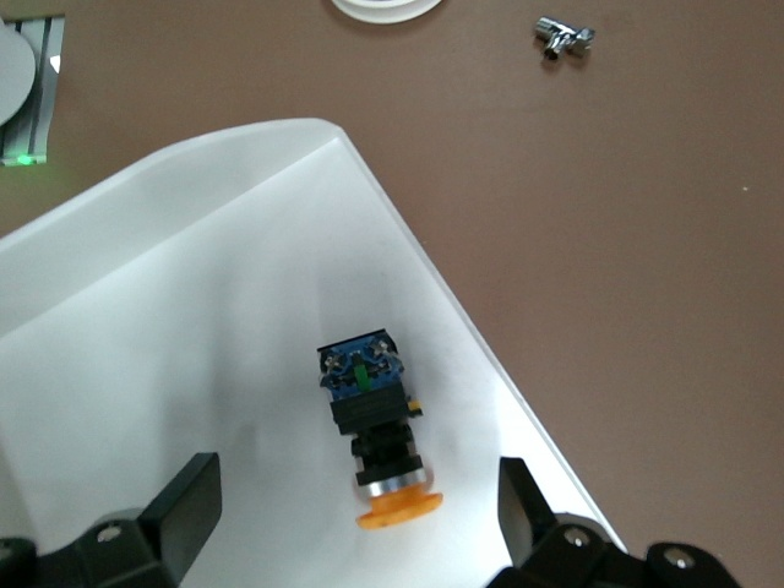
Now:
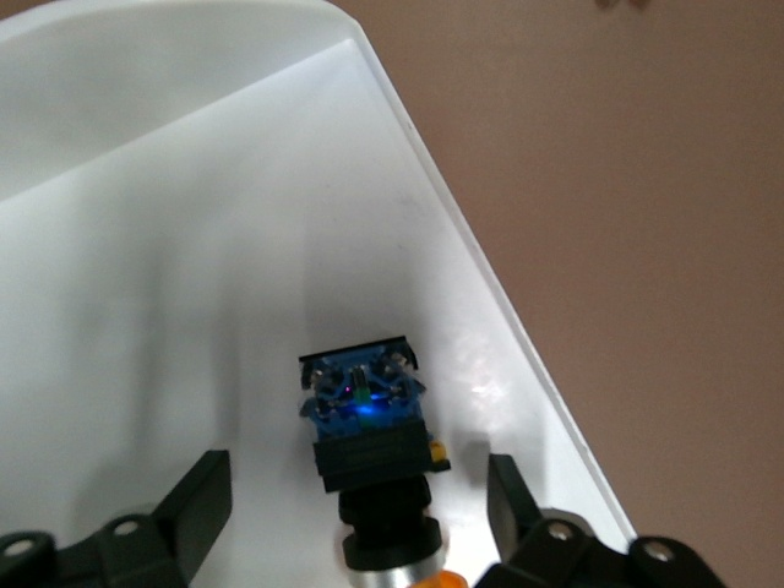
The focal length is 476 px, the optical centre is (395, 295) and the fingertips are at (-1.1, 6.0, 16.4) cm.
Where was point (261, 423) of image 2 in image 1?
[296, 393]
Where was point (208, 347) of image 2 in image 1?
[257, 350]
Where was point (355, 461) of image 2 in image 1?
[358, 412]
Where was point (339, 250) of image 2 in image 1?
[340, 280]
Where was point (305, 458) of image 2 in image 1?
[326, 413]
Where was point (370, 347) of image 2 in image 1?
[363, 338]
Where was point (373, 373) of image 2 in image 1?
[366, 355]
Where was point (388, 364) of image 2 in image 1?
[376, 348]
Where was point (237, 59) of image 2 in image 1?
[261, 163]
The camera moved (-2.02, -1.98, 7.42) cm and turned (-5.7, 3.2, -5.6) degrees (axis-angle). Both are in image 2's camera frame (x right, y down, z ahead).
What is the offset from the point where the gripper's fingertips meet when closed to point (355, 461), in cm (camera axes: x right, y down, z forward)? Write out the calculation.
Match in image 1: (358, 412)
Lens distortion: small
Corrected for the turn = (358, 412) rotated by (5.7, -3.2, 5.6) degrees = (323, 358)
Disparity in y = 358 − 461 = -103 px
Pixels from centre = 358 − 295 = 63 px
Depth = (focal length × move down − pixels from centre × move ahead) ÷ disparity = (476 × (-1.98) − 63 × 7.42) ÷ (-103) = (-942.48 − 467.46) ÷ (-103) = -1409.94 ÷ (-103) = 13.7 cm
Right of the camera = (x − centre x) × depth ÷ focal length = (355 − 395) × 13.7 ÷ 476 = -1.2 cm
Down from the camera = (y − centre y) × depth ÷ focal length = (461 − 295) × 13.7 ÷ 476 = 4.8 cm
From the fingertips = (right, down, depth) − fingertips = (-1.2, 4.8, 13.7) − (-1.1, 6.0, 16.4) = (-0.1, -1.2, -2.7) cm
Between the fingers? maybe
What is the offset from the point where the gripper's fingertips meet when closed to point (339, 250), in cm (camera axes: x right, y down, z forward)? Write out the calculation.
Match in image 1: (340, 280)
Lens distortion: small
Corrected for the turn = (340, 280) rotated by (5.7, -3.2, 5.6) degrees = (316, 225)
Disparity in y = 225 − 250 = -25 px
Pixels from centre = 225 − 295 = -70 px
Depth = (focal length × move down − pixels from centre × move ahead) ÷ disparity = (476 × (-1.98) − (-70) × 7.42) ÷ (-25) = (-942.48 − (-519.4)) ÷ (-25) = -423.08 ÷ (-25) = 16.9 cm
Right of the camera = (x − centre x) × depth ÷ focal length = (339 − 395) × 16.9 ÷ 476 = -2.0 cm
Down from the camera = (y − centre y) × depth ÷ focal length = (250 − 295) × 16.9 ÷ 476 = -1.6 cm
From the fingertips = (right, down, depth) − fingertips = (-2.0, -1.6, 16.9) − (-1.1, 6.0, 16.4) = (-0.9, -7.6, 0.5) cm
Between the fingers? no
